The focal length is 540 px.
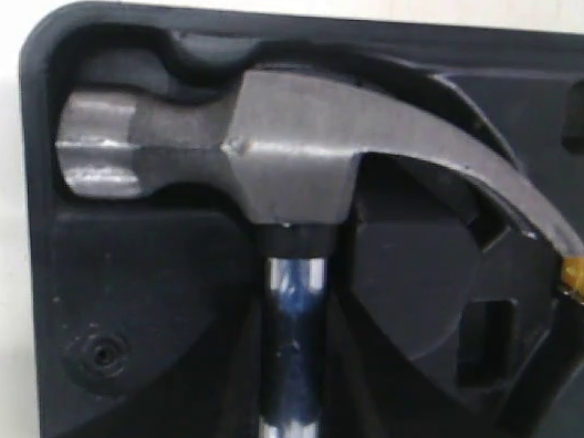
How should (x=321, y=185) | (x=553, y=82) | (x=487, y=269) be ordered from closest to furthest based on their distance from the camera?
(x=321, y=185)
(x=553, y=82)
(x=487, y=269)

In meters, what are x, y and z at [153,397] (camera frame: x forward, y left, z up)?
(0.073, 0.018, -0.023)

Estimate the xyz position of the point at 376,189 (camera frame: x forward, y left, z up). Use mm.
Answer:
(139, -22, 7)

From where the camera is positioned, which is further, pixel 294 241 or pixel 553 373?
pixel 553 373

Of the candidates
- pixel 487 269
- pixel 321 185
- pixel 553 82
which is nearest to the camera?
pixel 321 185

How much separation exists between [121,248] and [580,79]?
113mm

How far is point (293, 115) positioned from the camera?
0.328ft

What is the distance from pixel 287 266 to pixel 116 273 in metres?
0.04

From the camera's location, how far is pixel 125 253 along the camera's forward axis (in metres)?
0.11

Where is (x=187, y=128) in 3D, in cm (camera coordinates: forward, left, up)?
(10.3, 2.0, 1.7)

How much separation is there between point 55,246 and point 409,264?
0.08 m

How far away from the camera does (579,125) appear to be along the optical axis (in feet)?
0.48

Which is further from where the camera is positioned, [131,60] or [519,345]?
[519,345]

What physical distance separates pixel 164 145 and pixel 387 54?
5.3cm

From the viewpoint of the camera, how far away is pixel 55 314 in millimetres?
113

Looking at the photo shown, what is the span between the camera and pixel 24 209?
0.13m

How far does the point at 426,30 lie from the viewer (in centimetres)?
12.0

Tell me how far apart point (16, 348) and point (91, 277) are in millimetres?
47

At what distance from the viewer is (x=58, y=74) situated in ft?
0.35

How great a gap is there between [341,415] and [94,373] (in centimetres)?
5.8

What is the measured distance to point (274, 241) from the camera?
4.21 inches

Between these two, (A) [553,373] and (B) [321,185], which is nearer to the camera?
(B) [321,185]

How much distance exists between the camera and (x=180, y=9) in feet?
0.35
